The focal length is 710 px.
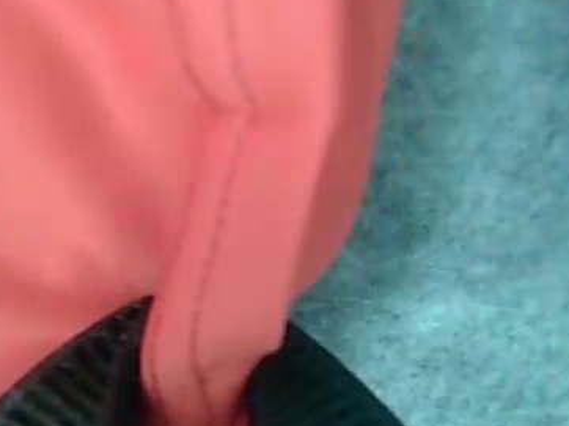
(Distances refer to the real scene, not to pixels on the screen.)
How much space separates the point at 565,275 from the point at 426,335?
24 mm

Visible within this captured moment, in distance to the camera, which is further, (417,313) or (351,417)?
(417,313)

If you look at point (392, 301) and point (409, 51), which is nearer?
point (409, 51)

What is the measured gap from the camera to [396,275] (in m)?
0.12

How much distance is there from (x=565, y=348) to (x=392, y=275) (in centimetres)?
3.3

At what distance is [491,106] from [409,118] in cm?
1.1

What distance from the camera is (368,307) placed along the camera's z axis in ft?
0.40

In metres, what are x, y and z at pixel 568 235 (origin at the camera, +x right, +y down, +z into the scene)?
(0.043, 0.003, 0.114)

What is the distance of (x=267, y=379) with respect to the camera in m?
0.11

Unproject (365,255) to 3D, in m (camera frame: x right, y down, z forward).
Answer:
(0.013, 0.007, 0.116)

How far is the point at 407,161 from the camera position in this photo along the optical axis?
10.8 cm

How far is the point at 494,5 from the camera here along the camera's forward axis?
0.10 m

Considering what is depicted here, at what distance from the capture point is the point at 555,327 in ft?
0.40

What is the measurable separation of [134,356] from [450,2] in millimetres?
70

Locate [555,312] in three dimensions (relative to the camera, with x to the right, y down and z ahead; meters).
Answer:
(0.044, 0.016, 0.121)

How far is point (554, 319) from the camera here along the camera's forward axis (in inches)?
4.79

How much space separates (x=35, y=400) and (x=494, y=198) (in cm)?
7.4

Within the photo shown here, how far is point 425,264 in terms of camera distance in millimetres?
117

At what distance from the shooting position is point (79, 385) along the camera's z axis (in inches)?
4.02

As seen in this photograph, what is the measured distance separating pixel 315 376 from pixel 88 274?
44 millimetres
